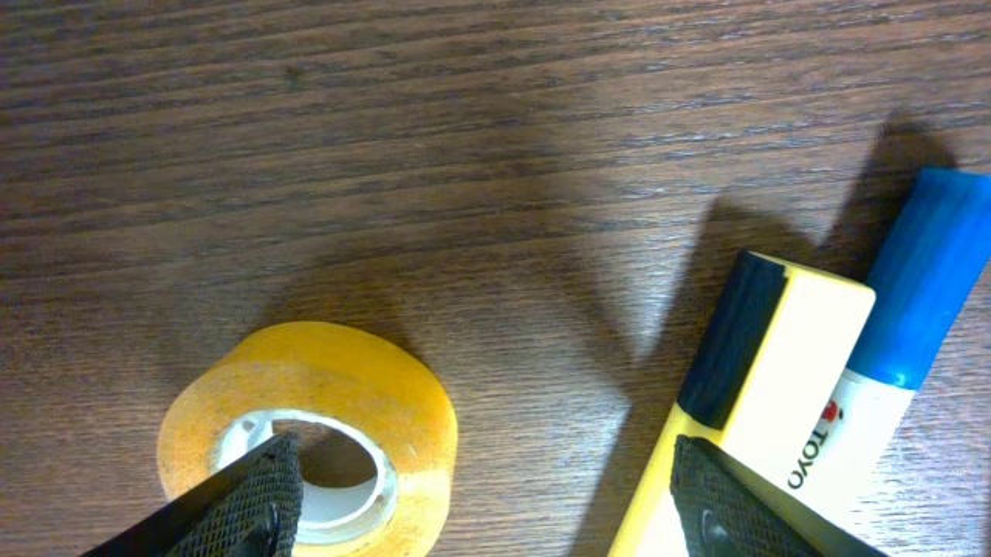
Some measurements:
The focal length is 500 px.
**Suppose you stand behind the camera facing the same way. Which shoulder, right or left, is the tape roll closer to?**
left

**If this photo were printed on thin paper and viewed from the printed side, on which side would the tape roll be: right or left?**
left

